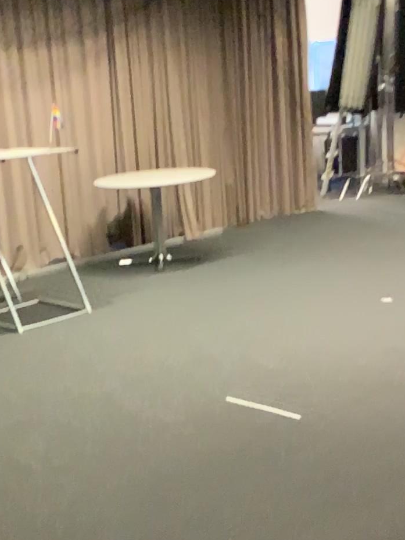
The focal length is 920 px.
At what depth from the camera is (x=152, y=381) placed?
4674mm

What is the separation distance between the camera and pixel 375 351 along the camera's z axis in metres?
4.92

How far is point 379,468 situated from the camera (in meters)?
3.49

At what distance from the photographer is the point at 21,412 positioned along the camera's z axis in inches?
170

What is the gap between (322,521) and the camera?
311 centimetres
